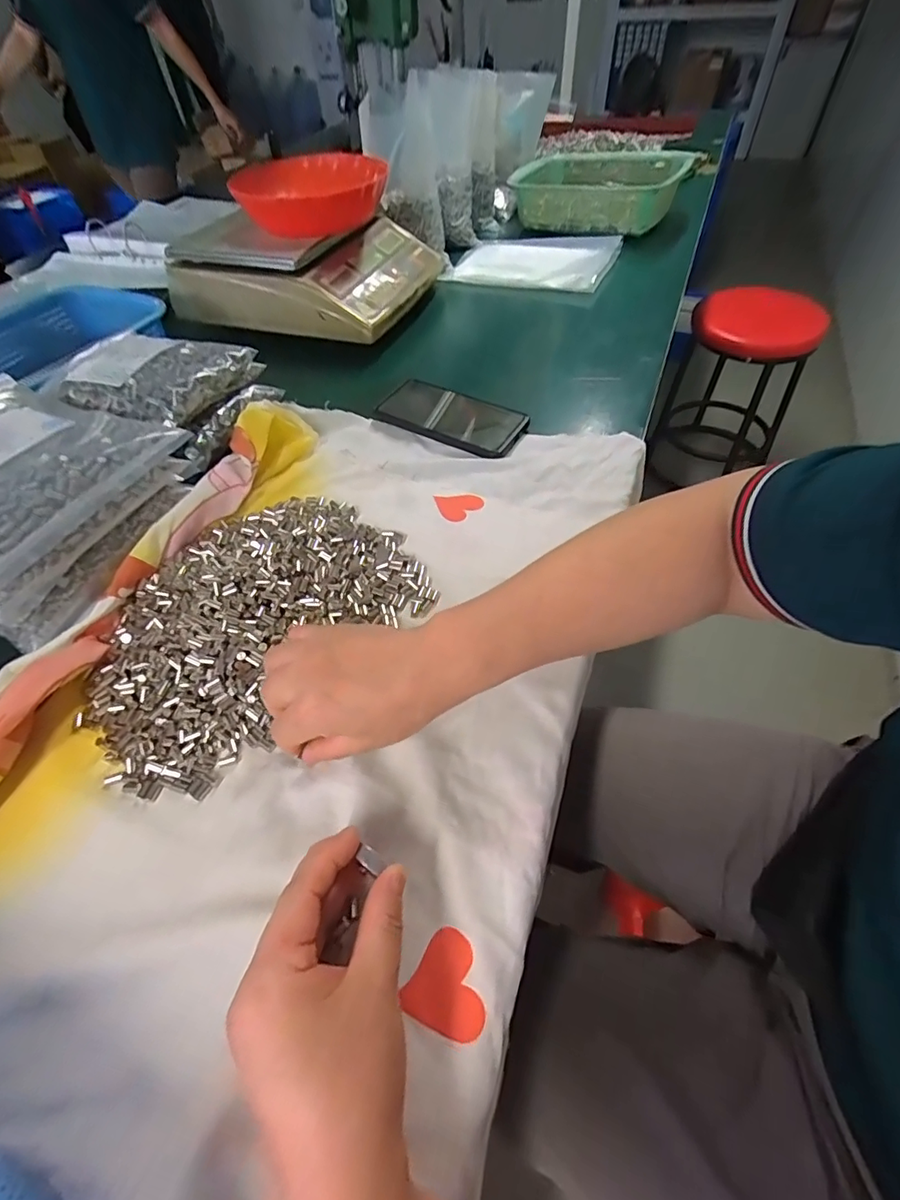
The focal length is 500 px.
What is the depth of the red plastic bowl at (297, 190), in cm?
70.0
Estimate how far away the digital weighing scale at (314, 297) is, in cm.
75.1
